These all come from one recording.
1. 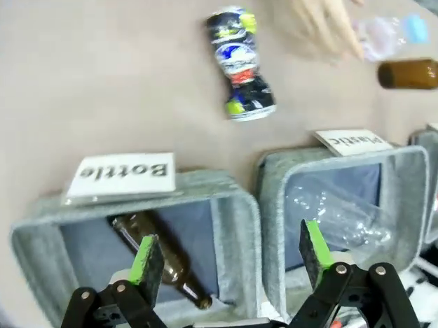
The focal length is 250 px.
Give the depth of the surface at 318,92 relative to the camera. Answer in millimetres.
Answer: 345
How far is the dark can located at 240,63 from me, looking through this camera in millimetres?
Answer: 264
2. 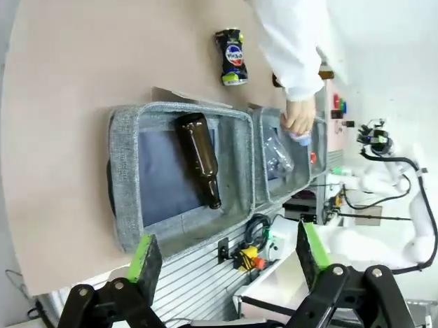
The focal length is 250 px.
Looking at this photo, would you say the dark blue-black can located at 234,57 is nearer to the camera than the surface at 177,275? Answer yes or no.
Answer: yes
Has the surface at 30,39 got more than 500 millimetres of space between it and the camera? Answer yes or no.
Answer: no
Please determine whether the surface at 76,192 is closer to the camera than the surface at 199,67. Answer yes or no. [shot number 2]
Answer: yes
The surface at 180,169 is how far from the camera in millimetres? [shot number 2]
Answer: 460
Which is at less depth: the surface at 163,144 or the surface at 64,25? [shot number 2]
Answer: surface at 64,25
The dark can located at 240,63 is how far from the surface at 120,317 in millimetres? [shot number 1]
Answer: 256
